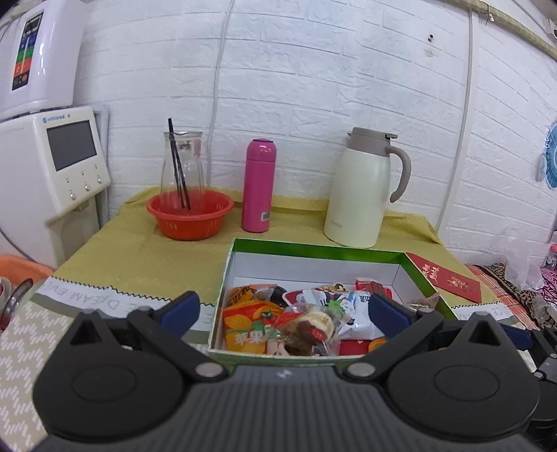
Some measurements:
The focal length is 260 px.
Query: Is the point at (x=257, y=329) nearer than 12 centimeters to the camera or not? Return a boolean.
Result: False
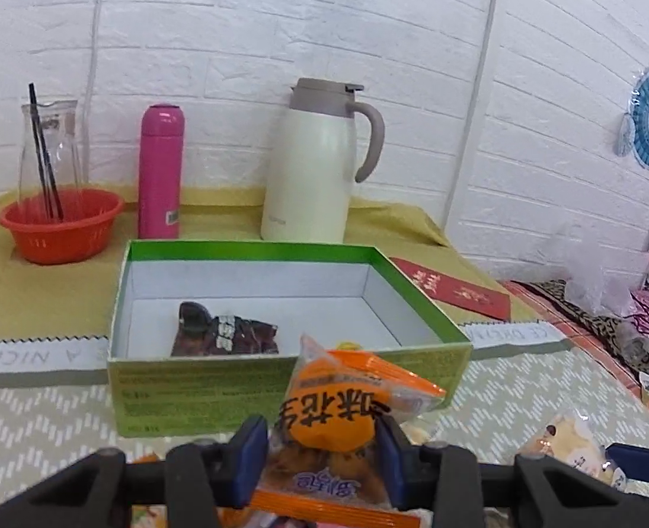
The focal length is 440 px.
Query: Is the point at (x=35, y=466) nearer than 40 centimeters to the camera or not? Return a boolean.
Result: True
